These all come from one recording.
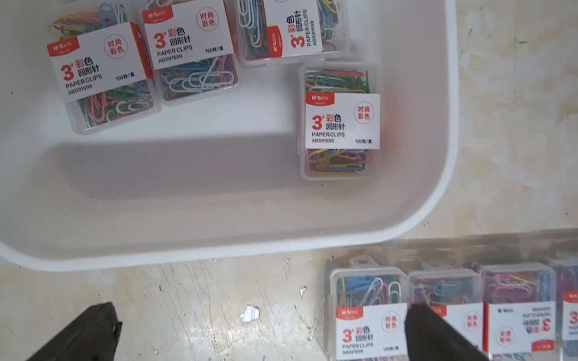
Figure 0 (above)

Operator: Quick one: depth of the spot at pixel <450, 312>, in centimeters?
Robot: 22.9 centimetres
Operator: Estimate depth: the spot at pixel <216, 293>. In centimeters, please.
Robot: 22.0 centimetres
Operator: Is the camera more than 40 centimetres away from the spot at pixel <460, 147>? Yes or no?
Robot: no
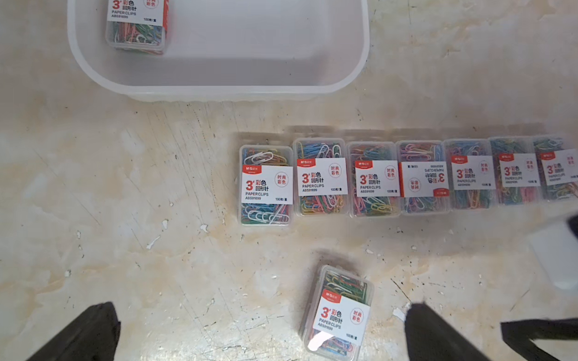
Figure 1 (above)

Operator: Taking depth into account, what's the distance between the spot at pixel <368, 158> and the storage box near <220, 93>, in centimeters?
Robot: 15.4 centimetres
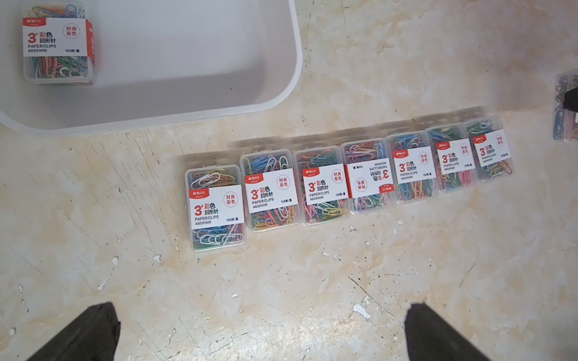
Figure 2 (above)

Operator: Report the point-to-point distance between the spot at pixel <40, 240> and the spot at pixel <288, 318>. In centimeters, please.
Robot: 23.2 centimetres
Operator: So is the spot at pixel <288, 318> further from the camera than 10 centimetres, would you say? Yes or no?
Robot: yes
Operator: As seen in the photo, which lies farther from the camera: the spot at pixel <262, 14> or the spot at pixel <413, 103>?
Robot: the spot at pixel <413, 103>
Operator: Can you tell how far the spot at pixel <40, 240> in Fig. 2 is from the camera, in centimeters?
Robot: 24.7 centimetres
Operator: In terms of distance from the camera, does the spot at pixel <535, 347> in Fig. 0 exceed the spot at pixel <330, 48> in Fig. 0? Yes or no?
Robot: yes
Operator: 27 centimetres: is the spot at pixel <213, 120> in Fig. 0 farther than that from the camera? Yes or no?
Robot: no
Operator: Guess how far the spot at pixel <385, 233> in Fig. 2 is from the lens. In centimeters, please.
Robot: 35.5 centimetres
